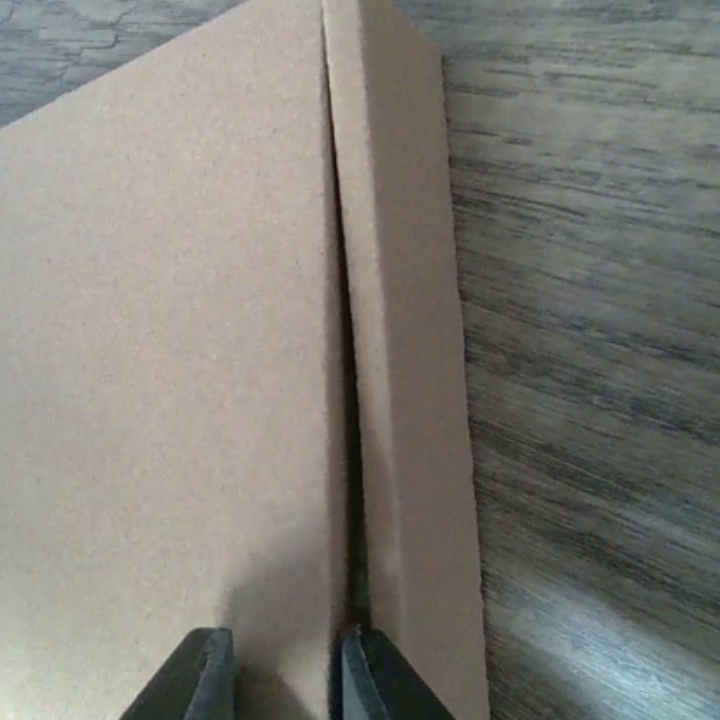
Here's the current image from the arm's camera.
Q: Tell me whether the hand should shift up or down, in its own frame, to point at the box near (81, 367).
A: Shift up.
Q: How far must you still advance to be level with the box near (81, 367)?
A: Roughly 3.6 centimeters ahead of the tips.
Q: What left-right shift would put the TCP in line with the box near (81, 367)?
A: Estimate: 3.5 centimeters left.
